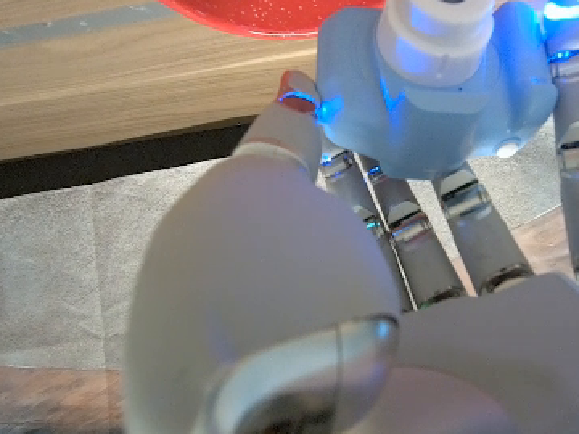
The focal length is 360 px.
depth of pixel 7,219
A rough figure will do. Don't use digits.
Five hundred seventy-nine millimetres.

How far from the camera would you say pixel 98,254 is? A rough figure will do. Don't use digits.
Five hundred forty-six millimetres.

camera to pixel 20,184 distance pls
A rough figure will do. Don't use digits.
Six hundred eleven millimetres.

